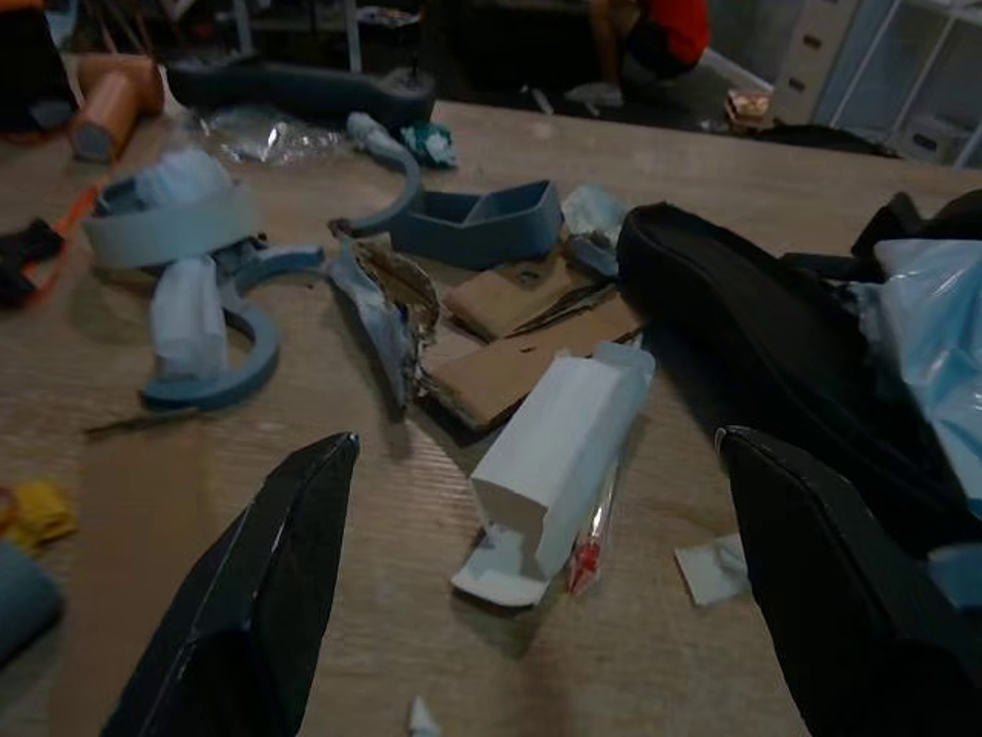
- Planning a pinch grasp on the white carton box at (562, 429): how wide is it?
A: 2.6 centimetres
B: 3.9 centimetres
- B: 3.9 centimetres
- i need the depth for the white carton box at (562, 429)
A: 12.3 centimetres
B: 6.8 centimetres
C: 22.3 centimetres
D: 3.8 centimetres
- C: 22.3 centimetres
